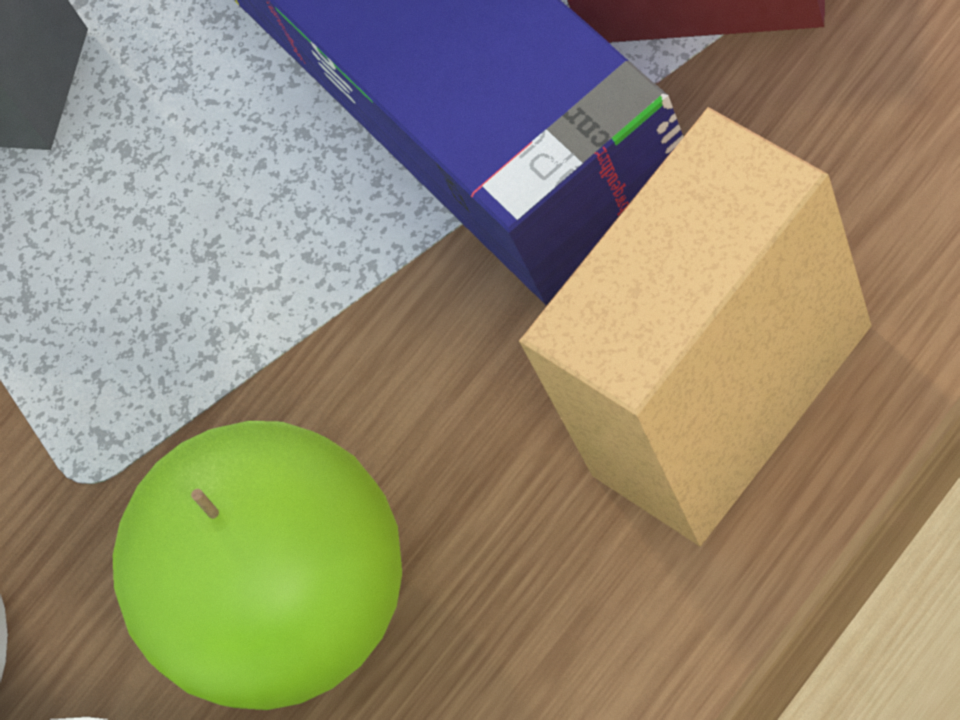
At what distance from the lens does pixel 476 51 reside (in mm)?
629

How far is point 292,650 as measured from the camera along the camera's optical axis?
1.867 feet

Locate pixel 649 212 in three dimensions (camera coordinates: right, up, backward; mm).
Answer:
(35, 30, -560)

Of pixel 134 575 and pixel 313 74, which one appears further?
pixel 313 74

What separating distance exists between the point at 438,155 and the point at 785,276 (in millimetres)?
96

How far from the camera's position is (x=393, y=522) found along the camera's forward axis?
59.1cm

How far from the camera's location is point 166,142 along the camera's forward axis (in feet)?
2.253

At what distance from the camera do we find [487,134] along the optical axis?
0.618 m

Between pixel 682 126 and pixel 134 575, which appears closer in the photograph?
pixel 134 575

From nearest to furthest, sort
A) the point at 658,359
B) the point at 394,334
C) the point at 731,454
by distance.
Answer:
the point at 658,359, the point at 731,454, the point at 394,334

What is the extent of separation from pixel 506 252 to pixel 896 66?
0.104 meters

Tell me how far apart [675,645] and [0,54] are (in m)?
0.222

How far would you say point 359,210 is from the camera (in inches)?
26.09

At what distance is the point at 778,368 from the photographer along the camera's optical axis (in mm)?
584

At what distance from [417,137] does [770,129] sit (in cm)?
8.6

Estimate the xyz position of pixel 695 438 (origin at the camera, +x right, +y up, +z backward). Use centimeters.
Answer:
(4.5, -1.6, -56.9)

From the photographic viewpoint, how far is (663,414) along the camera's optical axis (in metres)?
0.550

